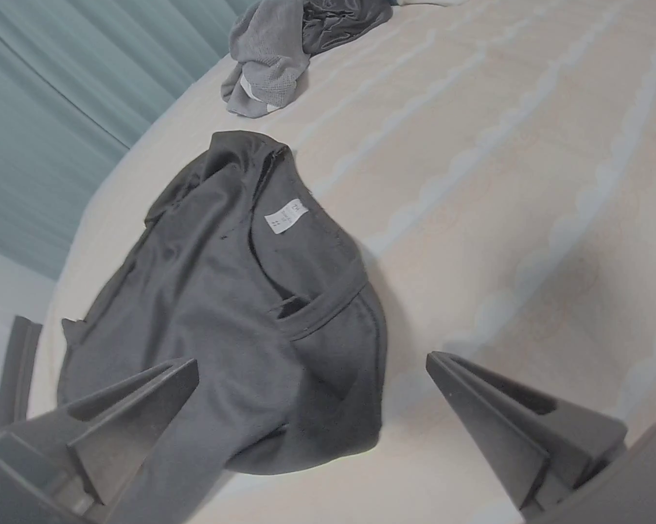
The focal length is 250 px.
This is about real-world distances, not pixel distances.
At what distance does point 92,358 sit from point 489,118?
0.551 m

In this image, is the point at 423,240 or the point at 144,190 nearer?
the point at 423,240

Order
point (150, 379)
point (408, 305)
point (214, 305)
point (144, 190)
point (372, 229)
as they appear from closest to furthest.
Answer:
point (150, 379), point (408, 305), point (372, 229), point (214, 305), point (144, 190)

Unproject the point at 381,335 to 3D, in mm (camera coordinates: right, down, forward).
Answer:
(28, 38, 129)

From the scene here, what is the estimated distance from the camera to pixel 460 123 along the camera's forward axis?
16.0cm

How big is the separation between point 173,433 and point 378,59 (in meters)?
0.437

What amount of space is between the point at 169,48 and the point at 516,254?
5.242ft

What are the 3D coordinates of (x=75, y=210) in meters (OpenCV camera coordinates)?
(-1.773, -0.320, 1.235)

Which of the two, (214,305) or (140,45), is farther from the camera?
(140,45)

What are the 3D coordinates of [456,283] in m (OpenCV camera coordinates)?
(0.067, 0.012, 0.126)

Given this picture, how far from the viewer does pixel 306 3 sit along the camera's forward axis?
11.19 inches

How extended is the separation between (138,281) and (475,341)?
0.351 m

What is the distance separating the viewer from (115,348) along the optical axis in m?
0.247

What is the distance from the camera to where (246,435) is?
14.0 centimetres

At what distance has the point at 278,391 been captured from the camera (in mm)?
144

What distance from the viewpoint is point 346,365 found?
129mm

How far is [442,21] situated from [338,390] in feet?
1.354

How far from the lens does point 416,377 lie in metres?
0.118

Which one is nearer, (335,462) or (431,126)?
(335,462)

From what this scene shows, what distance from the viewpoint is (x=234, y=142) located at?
0.225m

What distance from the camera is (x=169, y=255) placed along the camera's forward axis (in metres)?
0.253

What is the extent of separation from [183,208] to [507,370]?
0.306 metres

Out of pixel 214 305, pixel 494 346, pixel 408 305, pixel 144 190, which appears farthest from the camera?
pixel 144 190
